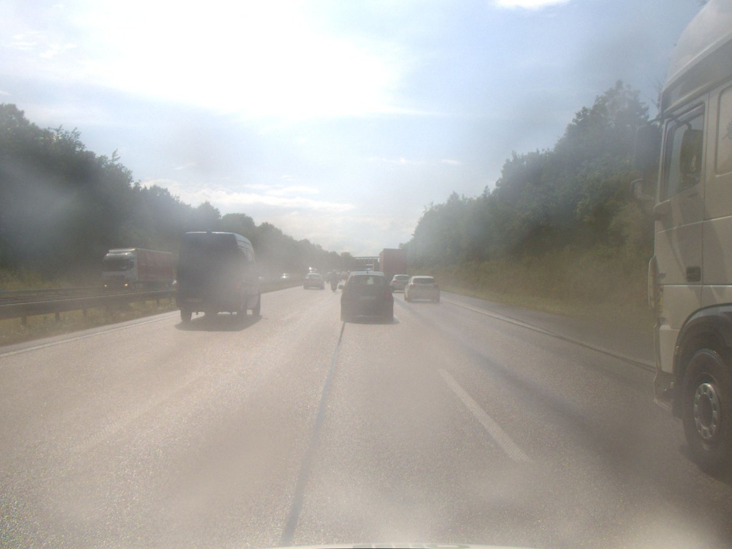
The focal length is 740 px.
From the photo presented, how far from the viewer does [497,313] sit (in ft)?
95.1

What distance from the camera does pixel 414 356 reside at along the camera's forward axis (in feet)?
44.8

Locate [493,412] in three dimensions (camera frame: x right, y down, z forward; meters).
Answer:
(1.41, 1.45, 8.16)

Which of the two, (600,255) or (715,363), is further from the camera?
(600,255)

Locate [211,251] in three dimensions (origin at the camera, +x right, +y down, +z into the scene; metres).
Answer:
(-4.42, -0.62, 21.12)

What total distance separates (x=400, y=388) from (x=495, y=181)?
226ft

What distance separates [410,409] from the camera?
831 centimetres

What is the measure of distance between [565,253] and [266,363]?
141ft

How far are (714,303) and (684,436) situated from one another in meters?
1.75

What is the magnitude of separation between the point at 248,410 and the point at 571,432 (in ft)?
11.4

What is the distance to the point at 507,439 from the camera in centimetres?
676

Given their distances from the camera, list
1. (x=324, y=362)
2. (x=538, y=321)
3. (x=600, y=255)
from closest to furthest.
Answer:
(x=324, y=362) < (x=538, y=321) < (x=600, y=255)

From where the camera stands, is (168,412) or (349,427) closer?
(349,427)

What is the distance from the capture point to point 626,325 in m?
24.0

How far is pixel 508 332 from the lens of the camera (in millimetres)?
19578

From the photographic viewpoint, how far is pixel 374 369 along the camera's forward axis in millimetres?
11670

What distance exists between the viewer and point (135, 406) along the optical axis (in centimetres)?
839

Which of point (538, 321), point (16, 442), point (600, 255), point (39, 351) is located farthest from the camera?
point (600, 255)

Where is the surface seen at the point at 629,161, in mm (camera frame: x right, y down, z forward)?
(18239, -7440, 51007)

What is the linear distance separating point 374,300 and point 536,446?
16.8 m

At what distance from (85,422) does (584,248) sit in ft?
149

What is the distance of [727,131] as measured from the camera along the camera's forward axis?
6005 mm

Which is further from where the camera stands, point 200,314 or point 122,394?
point 200,314
